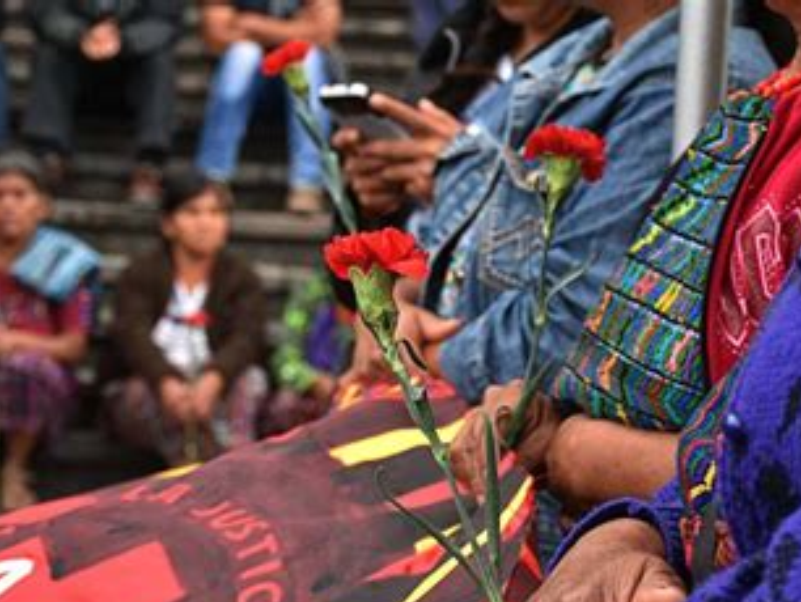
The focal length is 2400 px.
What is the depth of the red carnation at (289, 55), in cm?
375.5
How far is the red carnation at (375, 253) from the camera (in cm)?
201.2
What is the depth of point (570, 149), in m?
2.561
